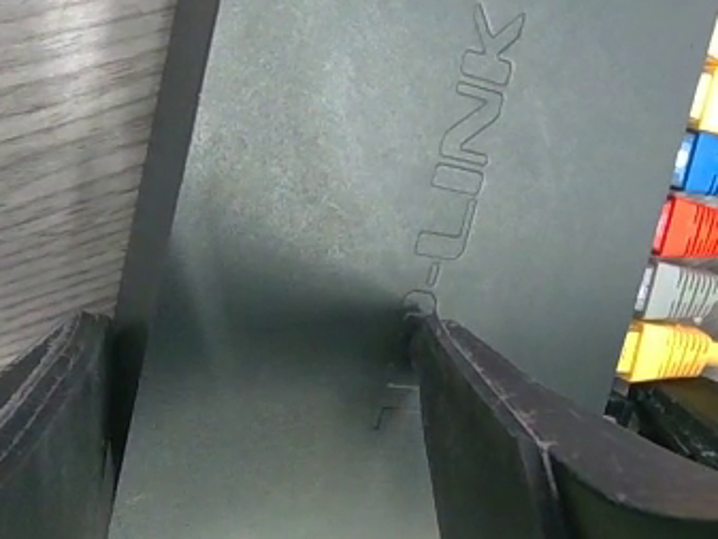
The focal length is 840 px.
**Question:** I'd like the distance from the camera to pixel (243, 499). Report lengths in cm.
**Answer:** From the lens, pixel (243, 499) is about 14.3 cm away.

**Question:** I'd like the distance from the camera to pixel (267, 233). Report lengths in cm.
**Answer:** From the lens, pixel (267, 233) is about 13.2 cm away.

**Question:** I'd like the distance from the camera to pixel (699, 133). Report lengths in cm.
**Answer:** From the lens, pixel (699, 133) is about 18.1 cm away.

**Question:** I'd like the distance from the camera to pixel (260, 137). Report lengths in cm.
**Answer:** From the lens, pixel (260, 137) is about 12.8 cm away.

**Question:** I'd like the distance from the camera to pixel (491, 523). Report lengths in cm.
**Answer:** From the lens, pixel (491, 523) is about 10.2 cm away.

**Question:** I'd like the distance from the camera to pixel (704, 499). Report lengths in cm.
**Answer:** From the lens, pixel (704, 499) is about 7.1 cm away.

